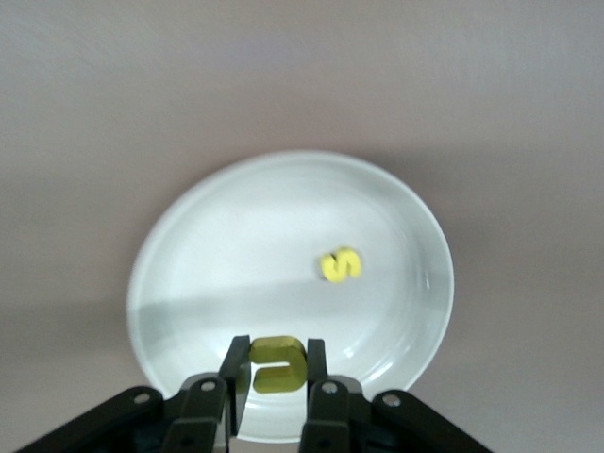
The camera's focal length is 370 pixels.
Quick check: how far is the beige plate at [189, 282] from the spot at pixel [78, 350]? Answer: Around 8.9 centimetres.
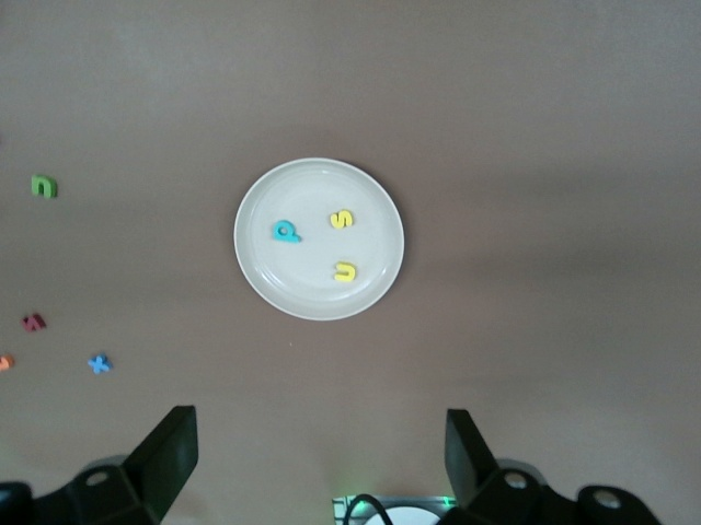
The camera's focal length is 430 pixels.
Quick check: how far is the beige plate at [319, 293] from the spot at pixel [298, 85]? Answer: Around 24.5 centimetres.
